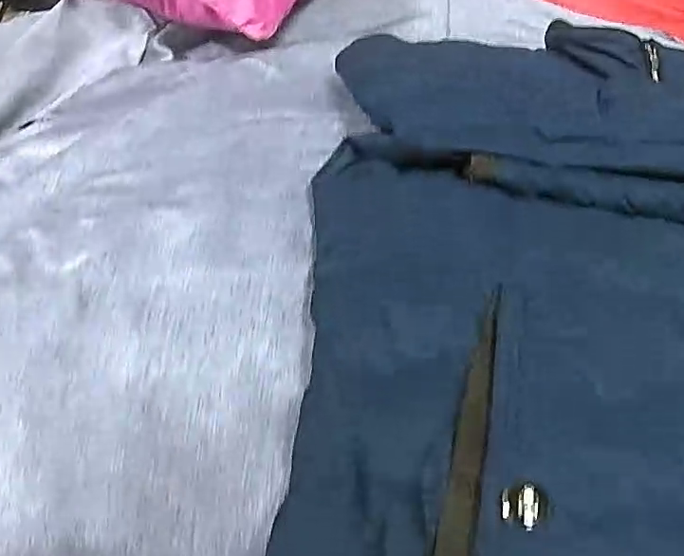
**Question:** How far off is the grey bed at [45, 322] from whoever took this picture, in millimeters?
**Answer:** 249mm or so.

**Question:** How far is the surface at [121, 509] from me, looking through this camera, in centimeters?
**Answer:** Approximately 18.1cm.

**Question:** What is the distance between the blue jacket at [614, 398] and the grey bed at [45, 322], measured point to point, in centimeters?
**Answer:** The distance is about 24.3cm.

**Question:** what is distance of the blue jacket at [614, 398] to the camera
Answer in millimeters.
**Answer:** Its depth is about 178mm.

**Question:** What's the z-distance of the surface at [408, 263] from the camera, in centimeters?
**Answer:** Approximately 23.5cm.

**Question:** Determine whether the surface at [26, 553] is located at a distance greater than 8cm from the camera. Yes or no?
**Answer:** yes

